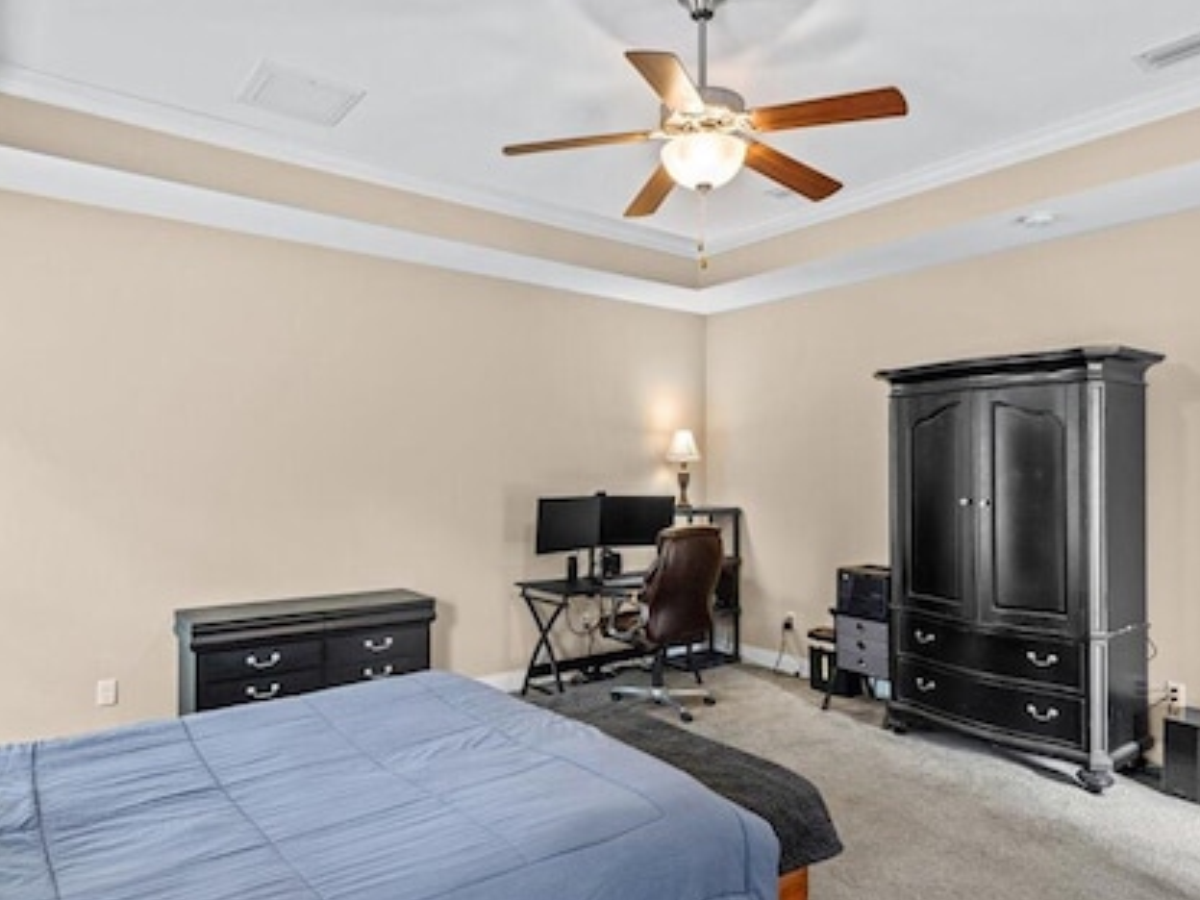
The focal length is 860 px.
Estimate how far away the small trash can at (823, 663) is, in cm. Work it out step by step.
Edges: (820, 626), (821, 692)
Actual size ≈ 41.8 cm
Size in pixels = √((821 − 820)² + (692 − 626)²) = 66 px
Depth = focal length × actual size ÷ size in pixels = 860 × 41.8 ÷ 66 = 544.7 cm
